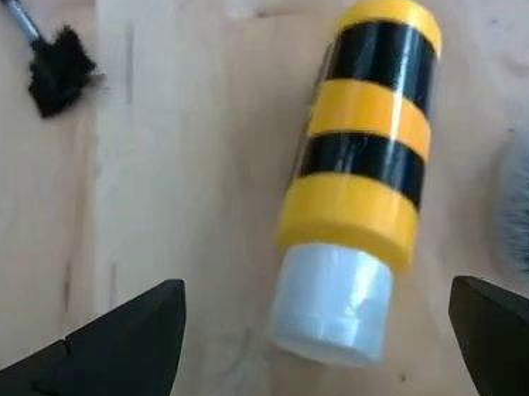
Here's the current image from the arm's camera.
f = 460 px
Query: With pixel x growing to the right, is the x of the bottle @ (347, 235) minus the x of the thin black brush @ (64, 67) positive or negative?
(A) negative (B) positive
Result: (B)
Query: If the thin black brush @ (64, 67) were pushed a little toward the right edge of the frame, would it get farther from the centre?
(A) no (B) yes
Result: (A)
